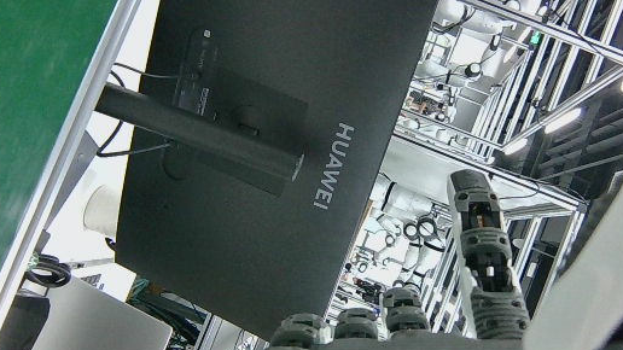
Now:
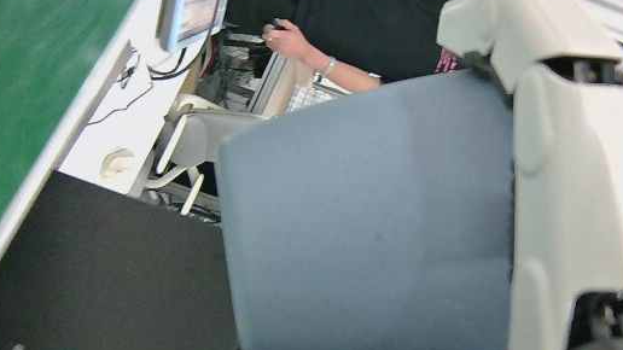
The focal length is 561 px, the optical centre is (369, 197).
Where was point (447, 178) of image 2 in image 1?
out of view
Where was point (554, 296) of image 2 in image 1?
moved
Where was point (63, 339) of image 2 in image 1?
[241, 24]
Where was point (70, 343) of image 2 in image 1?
[247, 27]
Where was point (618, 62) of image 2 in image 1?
moved
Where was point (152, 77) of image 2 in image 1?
out of view
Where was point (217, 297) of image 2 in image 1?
out of view
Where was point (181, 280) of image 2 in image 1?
out of view
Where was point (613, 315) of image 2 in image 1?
on the gripper
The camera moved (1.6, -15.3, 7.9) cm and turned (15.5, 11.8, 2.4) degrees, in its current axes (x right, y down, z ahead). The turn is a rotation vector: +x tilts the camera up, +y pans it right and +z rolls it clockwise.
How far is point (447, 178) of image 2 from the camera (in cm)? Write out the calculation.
Same point in image 1: out of view, so can't triangulate
Depth ≈ 10.5 cm
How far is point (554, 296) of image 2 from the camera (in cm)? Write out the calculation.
Same point in image 1: it moved, so can't triangulate
Depth ≈ 8.0 cm
